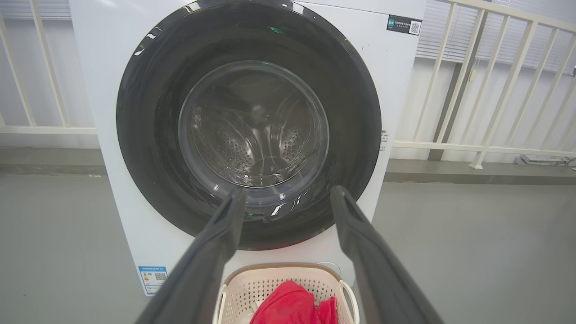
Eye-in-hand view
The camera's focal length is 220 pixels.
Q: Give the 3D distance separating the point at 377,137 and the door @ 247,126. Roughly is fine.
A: Roughly 11 inches.
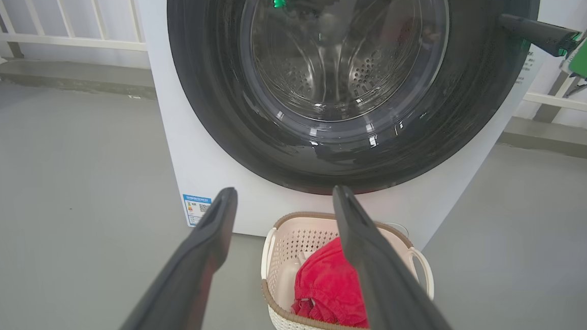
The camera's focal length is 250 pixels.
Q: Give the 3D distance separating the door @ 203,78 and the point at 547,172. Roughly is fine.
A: Roughly 61 inches.
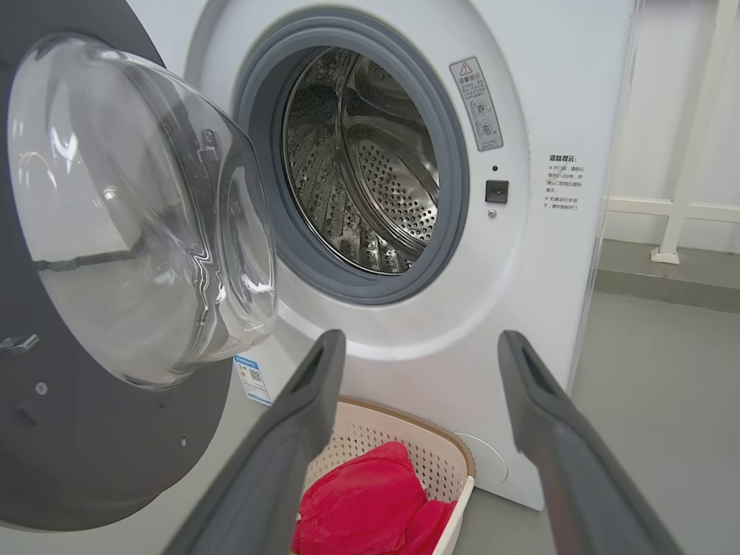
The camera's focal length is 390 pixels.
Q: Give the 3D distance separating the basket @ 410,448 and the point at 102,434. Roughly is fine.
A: Roughly 17 inches.
